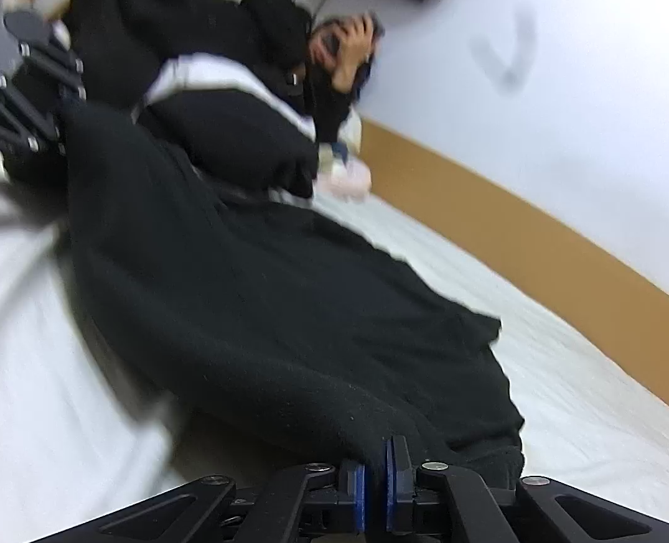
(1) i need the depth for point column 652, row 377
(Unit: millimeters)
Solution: 682
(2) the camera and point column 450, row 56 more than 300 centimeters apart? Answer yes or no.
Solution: No
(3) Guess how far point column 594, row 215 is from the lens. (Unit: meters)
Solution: 0.83
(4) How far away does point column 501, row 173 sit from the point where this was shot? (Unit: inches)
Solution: 39
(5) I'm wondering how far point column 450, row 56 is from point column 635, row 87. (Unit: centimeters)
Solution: 49
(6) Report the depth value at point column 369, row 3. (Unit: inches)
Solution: 52
